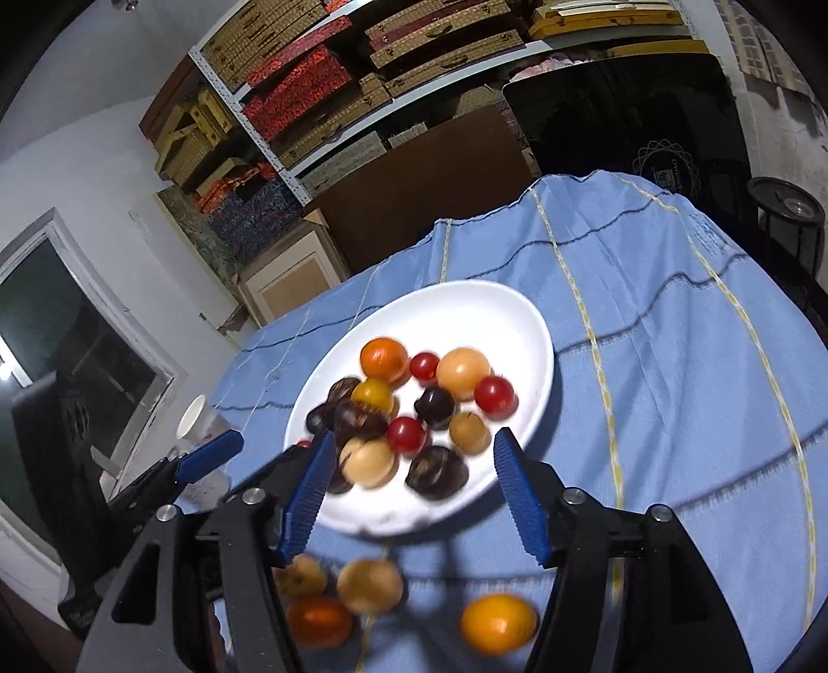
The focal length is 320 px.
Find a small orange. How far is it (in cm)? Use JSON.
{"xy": [383, 358], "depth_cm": 28.2}
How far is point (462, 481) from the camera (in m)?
0.186
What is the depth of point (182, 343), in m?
1.214
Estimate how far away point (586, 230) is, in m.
0.325
